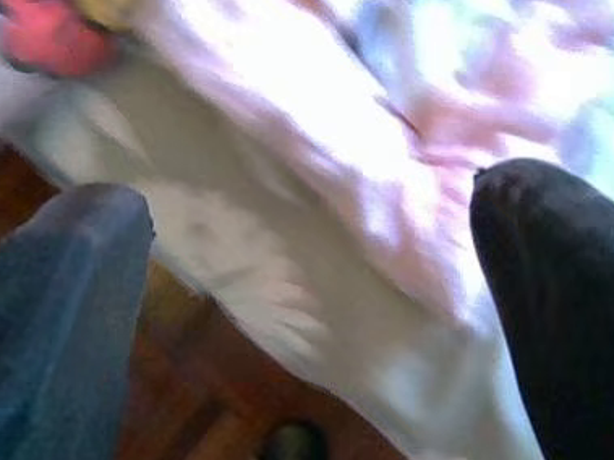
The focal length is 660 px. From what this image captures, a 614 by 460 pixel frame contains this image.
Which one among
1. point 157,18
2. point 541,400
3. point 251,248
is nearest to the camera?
point 541,400

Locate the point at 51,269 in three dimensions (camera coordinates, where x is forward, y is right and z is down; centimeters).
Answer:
(6.7, -2.7, 0.4)

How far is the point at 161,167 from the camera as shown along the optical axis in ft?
0.831

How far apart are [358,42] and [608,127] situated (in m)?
0.098

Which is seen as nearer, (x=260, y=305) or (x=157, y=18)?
(x=157, y=18)

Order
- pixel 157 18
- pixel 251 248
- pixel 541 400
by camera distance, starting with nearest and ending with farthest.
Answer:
pixel 541 400 → pixel 157 18 → pixel 251 248

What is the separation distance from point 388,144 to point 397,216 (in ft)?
0.082

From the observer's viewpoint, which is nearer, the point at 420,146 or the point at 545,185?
the point at 545,185

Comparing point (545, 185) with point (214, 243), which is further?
point (214, 243)

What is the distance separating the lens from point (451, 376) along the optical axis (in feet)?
0.809

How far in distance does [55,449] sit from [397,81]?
18.5cm

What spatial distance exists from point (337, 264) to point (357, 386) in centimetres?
5.7

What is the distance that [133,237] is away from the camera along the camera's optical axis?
0.091 meters

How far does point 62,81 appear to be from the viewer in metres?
0.247

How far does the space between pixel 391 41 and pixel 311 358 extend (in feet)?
0.419

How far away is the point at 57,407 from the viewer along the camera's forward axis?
61mm

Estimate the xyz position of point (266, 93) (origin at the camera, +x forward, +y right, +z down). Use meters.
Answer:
(0.213, -0.014, -0.045)

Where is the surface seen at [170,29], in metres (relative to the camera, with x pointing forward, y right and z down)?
(0.206, -0.043, -0.063)

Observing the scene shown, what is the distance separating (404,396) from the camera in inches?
10.11

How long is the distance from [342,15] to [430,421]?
16.0 centimetres

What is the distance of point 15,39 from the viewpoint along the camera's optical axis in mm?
229

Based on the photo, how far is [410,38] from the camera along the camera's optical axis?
0.724ft

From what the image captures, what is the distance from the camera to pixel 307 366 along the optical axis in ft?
0.876
